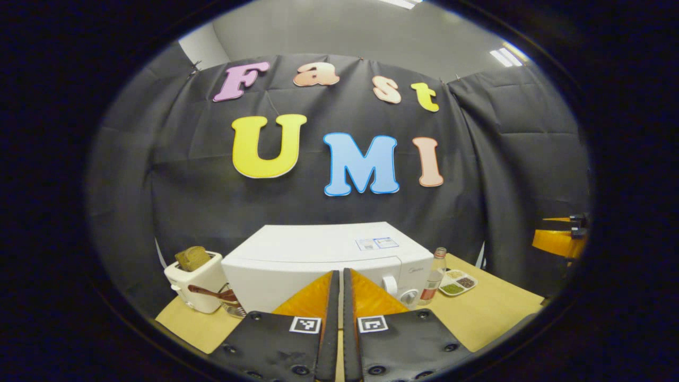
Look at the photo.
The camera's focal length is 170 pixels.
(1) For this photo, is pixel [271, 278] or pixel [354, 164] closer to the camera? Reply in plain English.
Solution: Looks like pixel [271, 278].
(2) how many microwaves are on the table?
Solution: There's one microwave on the table.
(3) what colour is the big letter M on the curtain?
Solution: light blue
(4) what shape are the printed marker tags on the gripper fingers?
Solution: The marker tags are square.
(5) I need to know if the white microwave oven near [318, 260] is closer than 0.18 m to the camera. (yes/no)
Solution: No.
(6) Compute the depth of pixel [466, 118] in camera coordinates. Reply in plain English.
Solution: Roughly 0.874 m from the viewpoint.
